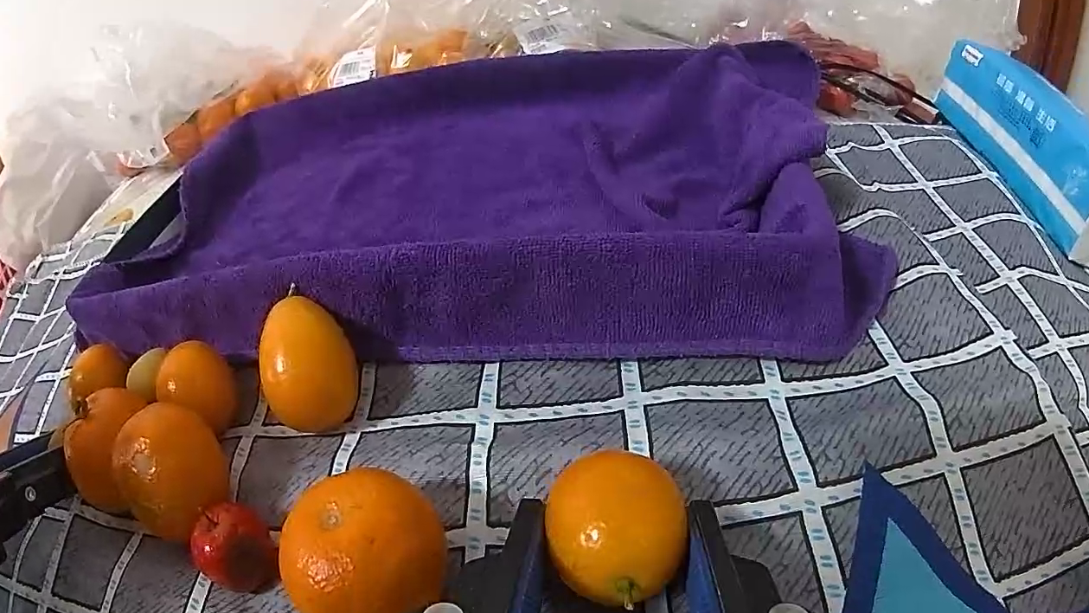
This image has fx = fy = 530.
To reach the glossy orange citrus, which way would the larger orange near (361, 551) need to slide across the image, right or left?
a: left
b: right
b

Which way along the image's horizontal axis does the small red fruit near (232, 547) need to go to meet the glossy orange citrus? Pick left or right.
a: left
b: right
b

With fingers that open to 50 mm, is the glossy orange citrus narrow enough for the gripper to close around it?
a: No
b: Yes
b

